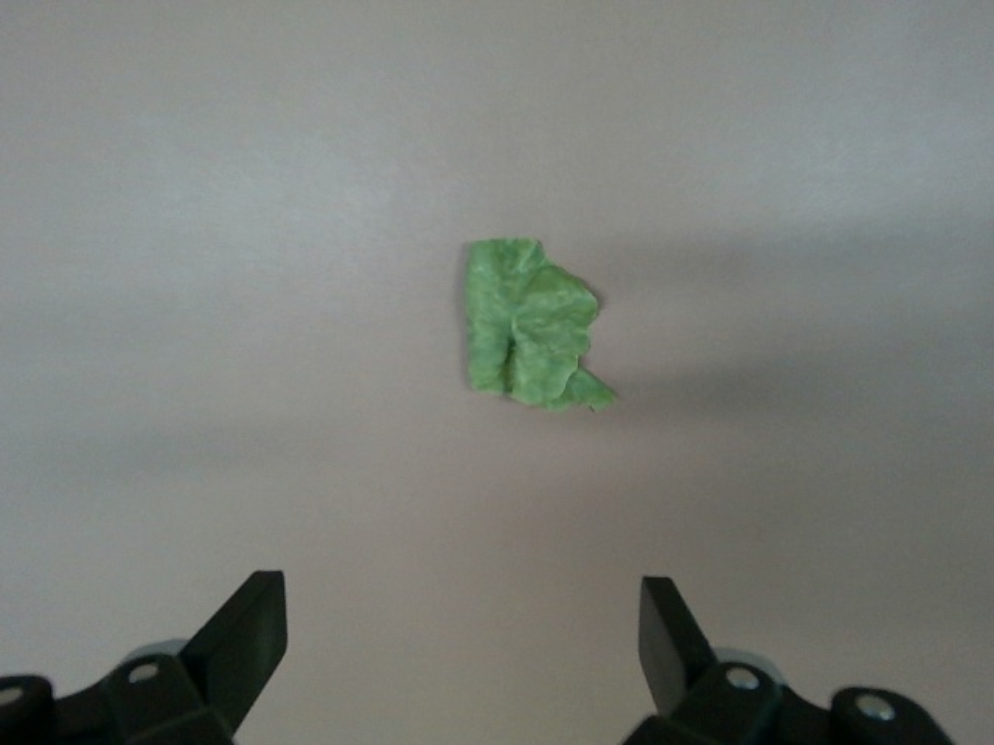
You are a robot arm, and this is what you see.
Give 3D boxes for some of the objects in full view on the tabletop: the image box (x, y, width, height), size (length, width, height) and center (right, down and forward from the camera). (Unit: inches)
1. green lettuce leaf: [466, 239, 149, 171], [4.4, 3.7, 0.8], [1.1, -1.2, 15.8] in

